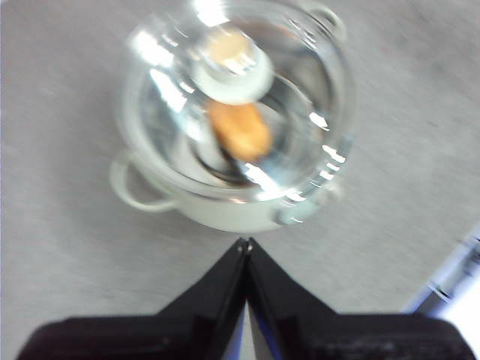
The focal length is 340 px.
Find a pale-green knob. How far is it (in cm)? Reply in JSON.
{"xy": [231, 63], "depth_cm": 29.4}
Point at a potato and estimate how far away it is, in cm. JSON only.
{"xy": [240, 130], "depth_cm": 38.4}
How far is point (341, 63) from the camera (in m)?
0.354
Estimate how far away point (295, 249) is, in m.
0.425
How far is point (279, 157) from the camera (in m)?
0.443
